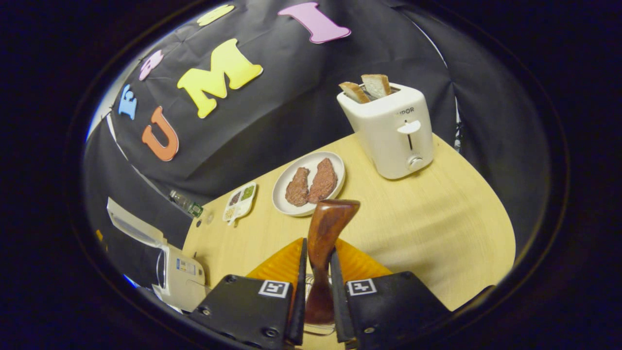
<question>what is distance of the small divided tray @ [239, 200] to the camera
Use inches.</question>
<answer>around 20 inches</answer>
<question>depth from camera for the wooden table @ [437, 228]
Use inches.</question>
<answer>around 7 inches</answer>
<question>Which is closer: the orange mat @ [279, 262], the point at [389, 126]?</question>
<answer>the orange mat @ [279, 262]</answer>
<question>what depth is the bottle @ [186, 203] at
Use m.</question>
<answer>around 0.47 metres</answer>
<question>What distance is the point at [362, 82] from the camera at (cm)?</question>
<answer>around 45 centimetres</answer>
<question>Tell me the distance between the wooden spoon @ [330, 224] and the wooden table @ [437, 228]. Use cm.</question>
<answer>around 20 centimetres</answer>
